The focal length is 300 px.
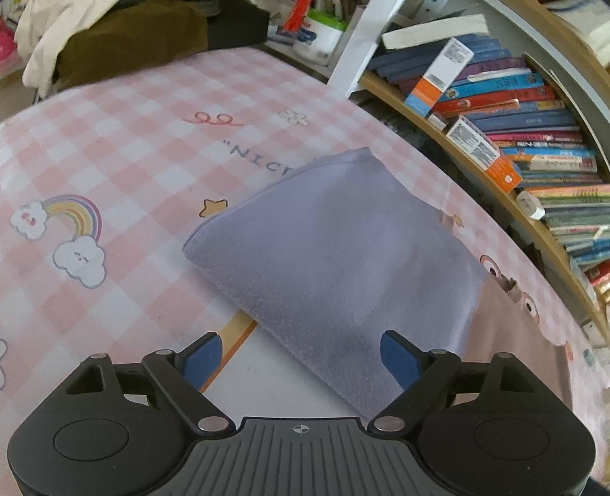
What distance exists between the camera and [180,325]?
0.523 ft

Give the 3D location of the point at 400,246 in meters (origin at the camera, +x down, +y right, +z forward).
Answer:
(-0.002, 0.075, 0.228)

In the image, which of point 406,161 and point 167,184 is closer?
point 167,184

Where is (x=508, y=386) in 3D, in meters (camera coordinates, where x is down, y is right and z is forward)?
(0.043, 0.065, 0.072)

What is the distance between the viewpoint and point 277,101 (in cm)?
35.3

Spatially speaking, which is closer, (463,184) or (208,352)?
(208,352)

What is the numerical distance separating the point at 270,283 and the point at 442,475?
5.80 inches

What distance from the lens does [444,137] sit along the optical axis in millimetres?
420

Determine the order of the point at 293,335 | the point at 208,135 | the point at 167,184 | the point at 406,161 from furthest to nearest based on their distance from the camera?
the point at 406,161 → the point at 208,135 → the point at 167,184 → the point at 293,335

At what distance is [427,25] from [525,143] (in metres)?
0.26

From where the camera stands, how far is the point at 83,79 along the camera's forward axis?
24.3 cm

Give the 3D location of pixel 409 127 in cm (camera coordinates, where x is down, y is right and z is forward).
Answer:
(-24.1, 20.8, 53.9)

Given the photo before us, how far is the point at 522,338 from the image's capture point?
239 millimetres

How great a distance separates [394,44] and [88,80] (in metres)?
0.41

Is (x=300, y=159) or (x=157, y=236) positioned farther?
(x=300, y=159)

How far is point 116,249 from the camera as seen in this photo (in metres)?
0.17

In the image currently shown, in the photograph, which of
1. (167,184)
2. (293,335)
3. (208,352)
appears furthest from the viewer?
(167,184)

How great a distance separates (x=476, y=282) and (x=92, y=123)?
39.8 cm

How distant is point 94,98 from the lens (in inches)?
9.47

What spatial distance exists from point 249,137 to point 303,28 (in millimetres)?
355

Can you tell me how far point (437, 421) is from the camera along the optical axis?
0.181 feet

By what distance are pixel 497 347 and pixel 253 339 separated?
0.21m

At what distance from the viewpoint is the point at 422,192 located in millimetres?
357
